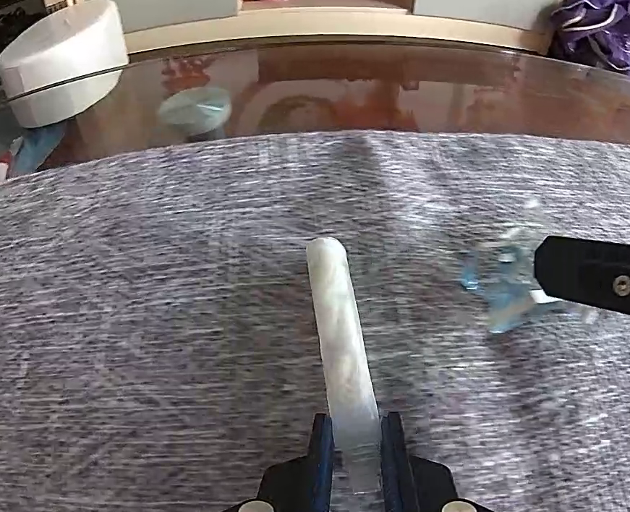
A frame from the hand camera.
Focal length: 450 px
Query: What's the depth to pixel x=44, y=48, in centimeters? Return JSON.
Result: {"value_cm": 76.3}
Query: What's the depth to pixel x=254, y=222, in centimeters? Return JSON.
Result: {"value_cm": 17.7}
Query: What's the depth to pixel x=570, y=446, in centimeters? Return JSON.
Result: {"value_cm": 11.6}
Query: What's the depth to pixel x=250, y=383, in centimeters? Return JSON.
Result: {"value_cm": 13.4}
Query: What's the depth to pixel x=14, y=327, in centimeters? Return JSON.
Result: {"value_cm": 14.8}
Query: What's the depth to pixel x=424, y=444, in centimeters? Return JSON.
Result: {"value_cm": 11.9}
